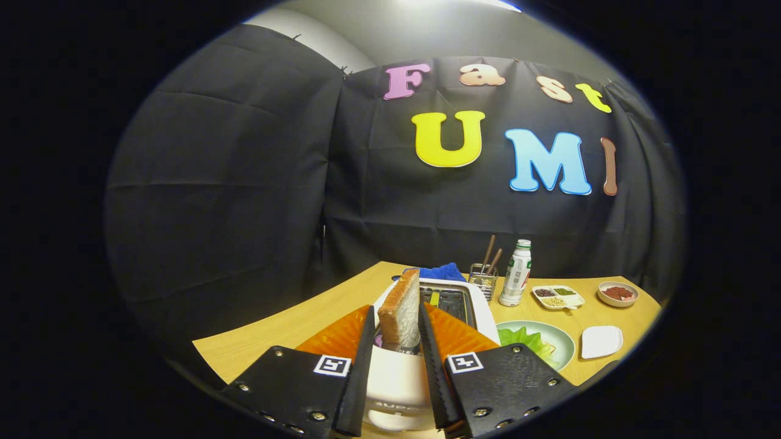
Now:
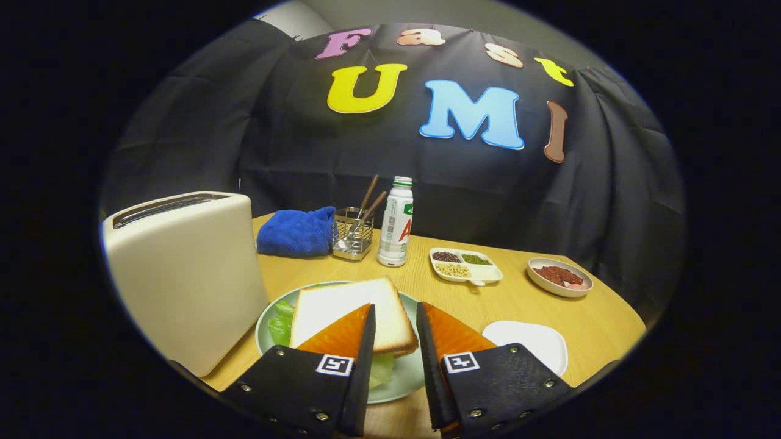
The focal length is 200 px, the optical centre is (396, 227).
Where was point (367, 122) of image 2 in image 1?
[460, 176]
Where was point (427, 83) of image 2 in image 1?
[506, 133]
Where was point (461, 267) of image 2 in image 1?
[558, 299]
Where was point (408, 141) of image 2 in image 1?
[501, 195]
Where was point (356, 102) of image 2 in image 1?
[447, 154]
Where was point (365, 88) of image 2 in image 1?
[452, 139]
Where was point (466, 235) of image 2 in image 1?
[552, 272]
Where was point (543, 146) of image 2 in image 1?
[603, 184]
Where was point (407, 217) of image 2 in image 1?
[528, 270]
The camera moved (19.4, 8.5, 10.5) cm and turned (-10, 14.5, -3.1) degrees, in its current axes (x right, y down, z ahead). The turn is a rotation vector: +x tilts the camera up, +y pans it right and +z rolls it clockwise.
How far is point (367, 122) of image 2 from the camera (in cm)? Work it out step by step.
In image 1: (460, 176)
Lens distortion: too large to triangulate
Estimated depth ≈ 62.5 cm
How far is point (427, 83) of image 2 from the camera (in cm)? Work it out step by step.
In image 1: (506, 133)
Lens distortion: too large to triangulate
Estimated depth ≈ 55.7 cm
